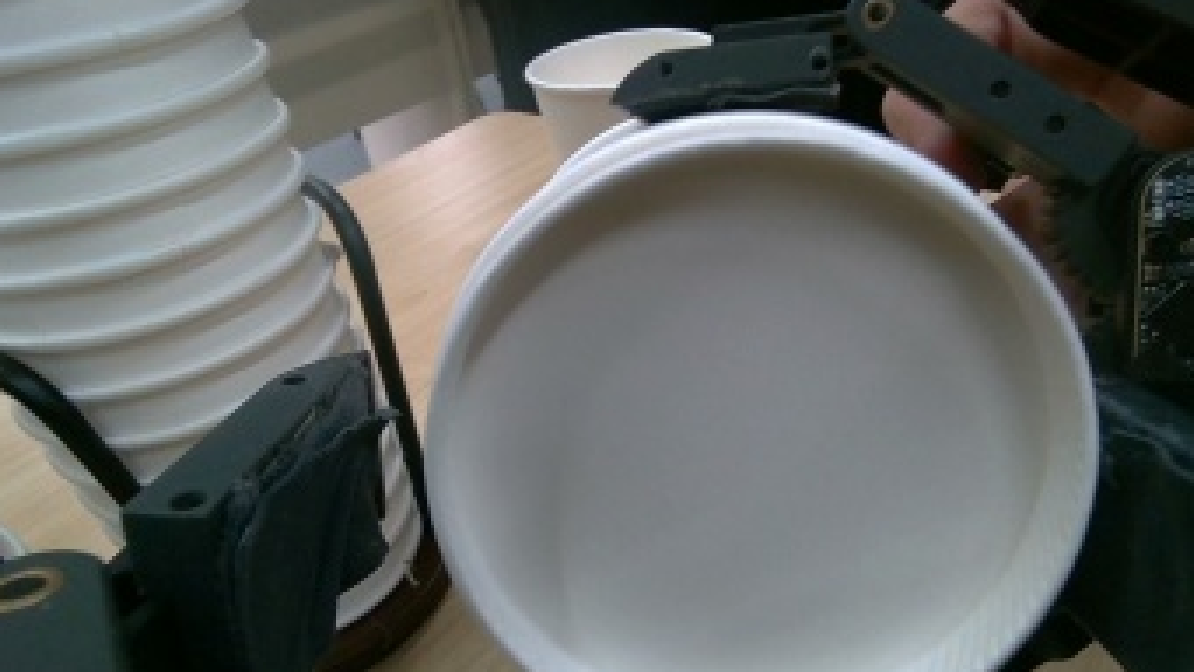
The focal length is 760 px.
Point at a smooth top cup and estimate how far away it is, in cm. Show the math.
Location: (765, 432)
Edge pixels: (428, 435), (1094, 435)
Apparent size = 1094 - 428 = 666 px
Real size ≈ 6.9 cm
Distance = focal length * real size / apparent size = 760 * 6.9 / 666 = 7.9 cm
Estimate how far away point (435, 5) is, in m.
1.807
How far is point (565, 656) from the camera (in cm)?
8.9
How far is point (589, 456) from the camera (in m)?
0.087
